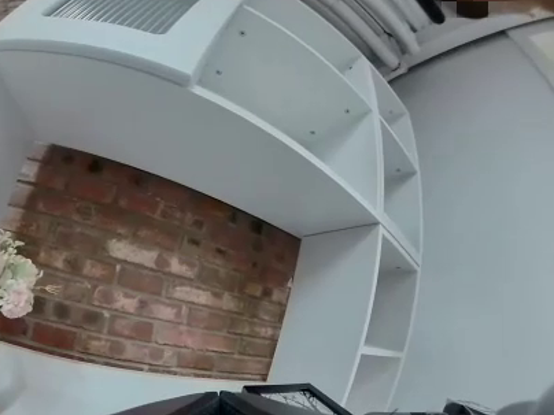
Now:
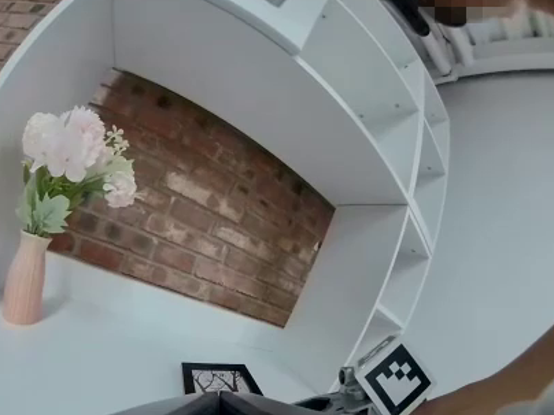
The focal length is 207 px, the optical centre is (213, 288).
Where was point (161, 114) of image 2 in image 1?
[93, 180]
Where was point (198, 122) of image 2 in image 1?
[132, 181]
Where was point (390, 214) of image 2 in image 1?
[361, 236]
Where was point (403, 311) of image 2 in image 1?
[399, 337]
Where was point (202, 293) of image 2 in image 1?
[168, 360]
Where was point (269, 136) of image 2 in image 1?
[204, 181]
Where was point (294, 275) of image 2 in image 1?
[270, 320]
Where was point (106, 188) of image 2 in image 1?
out of view
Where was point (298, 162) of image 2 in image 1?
[244, 202]
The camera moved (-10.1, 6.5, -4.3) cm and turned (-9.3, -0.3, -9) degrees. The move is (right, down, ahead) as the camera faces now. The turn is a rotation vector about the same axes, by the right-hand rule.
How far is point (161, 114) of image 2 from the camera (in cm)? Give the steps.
Match in image 1: (93, 180)
Lens distortion: too large to triangulate
Depth ≈ 40.3 cm
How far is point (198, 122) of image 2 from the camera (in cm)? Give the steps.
Match in image 1: (132, 181)
Lens distortion: too large to triangulate
Depth ≈ 43.8 cm
